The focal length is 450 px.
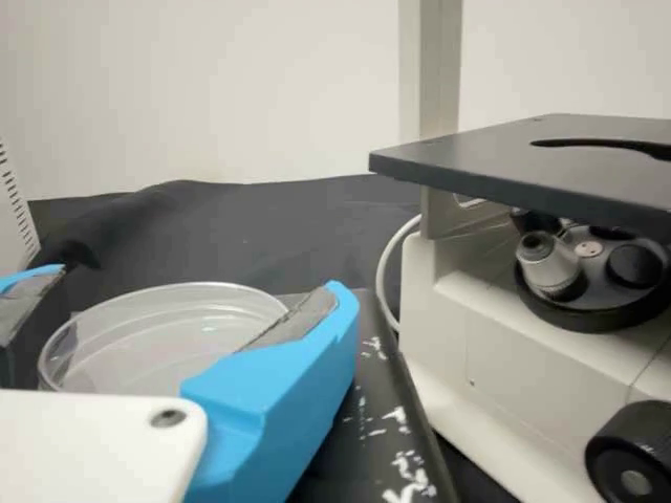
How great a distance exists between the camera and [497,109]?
920 millimetres

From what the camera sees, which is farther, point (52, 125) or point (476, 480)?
point (52, 125)

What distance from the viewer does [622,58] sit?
2.606ft

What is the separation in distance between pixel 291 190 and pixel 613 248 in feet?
2.43

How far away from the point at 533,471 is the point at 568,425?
0.04 m

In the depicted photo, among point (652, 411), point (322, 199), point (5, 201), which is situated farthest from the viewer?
point (322, 199)

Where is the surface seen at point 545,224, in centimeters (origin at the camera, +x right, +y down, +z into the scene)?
(10.7, -1.3, 23.5)

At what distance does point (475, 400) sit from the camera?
0.935ft

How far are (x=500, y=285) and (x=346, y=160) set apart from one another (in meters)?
0.74

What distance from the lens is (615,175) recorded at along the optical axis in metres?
0.18

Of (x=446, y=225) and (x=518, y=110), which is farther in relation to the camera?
(x=518, y=110)

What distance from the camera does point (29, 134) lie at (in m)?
0.97

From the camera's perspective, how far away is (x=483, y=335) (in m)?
0.27

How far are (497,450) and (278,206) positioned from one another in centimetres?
60.9

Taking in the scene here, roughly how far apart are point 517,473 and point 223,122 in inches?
34.16

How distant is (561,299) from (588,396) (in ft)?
0.15

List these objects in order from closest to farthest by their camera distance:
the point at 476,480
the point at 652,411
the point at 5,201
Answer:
the point at 652,411 < the point at 476,480 < the point at 5,201

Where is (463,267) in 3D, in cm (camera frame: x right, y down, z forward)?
(8.4, 1.1, 30.1)

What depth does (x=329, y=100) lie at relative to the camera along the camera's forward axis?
93.4 centimetres

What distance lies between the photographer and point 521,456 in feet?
0.85

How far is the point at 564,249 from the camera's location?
212 millimetres

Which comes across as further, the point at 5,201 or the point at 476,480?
the point at 5,201

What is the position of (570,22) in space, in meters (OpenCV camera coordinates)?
(0.434, -0.422, 0.854)
